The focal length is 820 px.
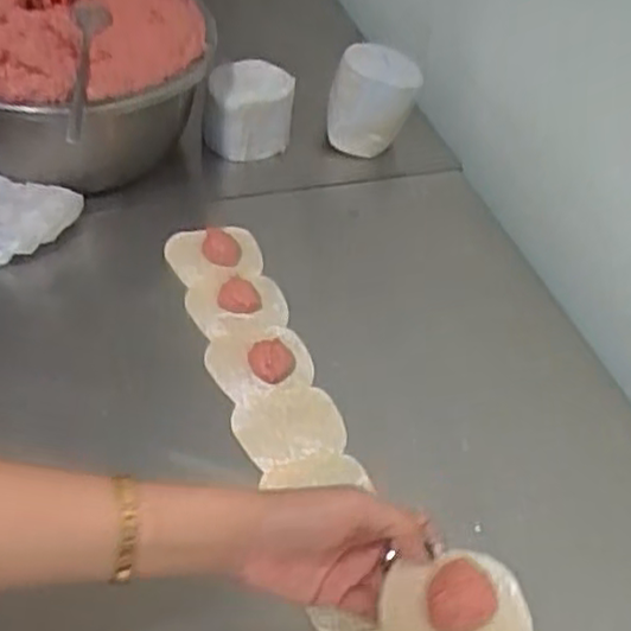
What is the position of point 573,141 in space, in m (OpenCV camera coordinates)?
(0.315, -0.211, 1.054)

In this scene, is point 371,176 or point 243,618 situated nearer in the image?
point 243,618

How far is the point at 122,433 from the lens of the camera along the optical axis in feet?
2.090

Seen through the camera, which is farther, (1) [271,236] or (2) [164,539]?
(1) [271,236]

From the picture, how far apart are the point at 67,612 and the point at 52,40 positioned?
1.574 ft

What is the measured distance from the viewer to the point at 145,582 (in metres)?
0.520

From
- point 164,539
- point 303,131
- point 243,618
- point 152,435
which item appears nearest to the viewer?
point 164,539

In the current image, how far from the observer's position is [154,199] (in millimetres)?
850

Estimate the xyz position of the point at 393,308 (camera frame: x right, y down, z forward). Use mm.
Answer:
(74, -5, 801)

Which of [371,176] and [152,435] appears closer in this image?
[152,435]

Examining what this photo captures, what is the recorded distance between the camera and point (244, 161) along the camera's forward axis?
89.0 centimetres

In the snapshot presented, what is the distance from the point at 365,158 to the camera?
90.1 cm

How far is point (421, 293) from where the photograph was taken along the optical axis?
2.618 feet

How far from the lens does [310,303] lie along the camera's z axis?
2.665 feet

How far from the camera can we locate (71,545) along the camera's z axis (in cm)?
38.7

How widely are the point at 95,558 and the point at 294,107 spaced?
590 mm

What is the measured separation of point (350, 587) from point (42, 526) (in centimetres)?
17.2

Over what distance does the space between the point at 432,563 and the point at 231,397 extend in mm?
257

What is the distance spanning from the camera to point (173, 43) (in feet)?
2.514

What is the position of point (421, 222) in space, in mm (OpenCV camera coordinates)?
(100, -87, 802)

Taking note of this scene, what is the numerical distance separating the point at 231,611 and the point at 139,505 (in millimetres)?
165

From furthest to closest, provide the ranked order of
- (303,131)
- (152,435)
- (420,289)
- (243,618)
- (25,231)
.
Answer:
(303,131) → (420,289) → (25,231) → (152,435) → (243,618)

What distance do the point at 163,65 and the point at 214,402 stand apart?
31.5cm
